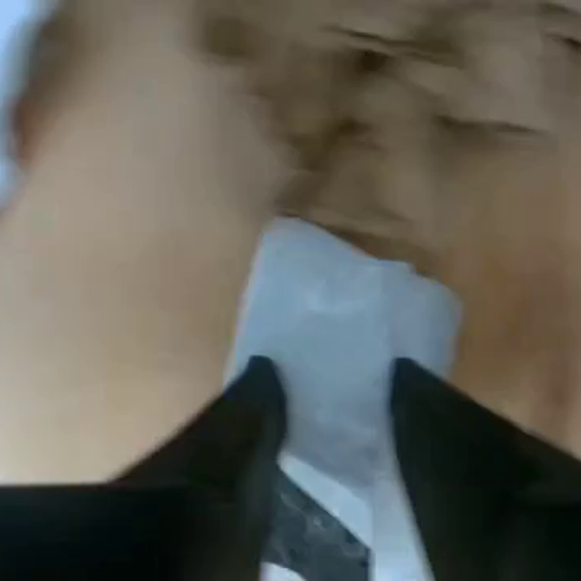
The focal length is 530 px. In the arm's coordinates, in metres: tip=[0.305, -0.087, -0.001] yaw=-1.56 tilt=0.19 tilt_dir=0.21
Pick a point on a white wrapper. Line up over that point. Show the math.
White wrapper: at (328, 331)
Spot straight below the gripper: (340, 387)
Gap right in the picture ≈ -0.003 m
Gap up in the picture ≈ 0.014 m
Picture right, in the arm's axes = (cos(yaw), sin(yaw)) = (cos(-1.56), sin(-1.56)) = (0.011, -1.000)
Picture up, in the arm's axes = (-sin(yaw), cos(yaw)) = (1.000, 0.011)
Move = gap right * picture right + gap up * picture up = -0.003 * (0.011, -1.000) + 0.014 * (1.000, 0.011) = (0.014, 0.003) m
Goal = tip + move = (0.305, -0.087) + (0.014, 0.003) = (0.319, -0.084) m
Length of the move = sqrt(0.014^2 + 0.003^2) = 0.014 m
Lined up already (within 0.02 m)? 0.014 < 0.02, so yes
